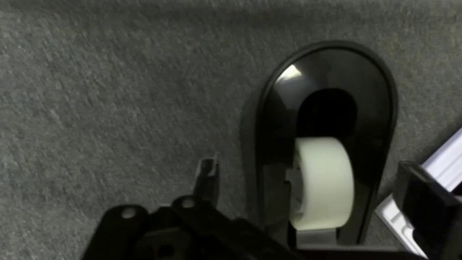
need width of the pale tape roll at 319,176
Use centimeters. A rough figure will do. Just about 3cm.
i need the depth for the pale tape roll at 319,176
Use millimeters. The depth is 140mm.
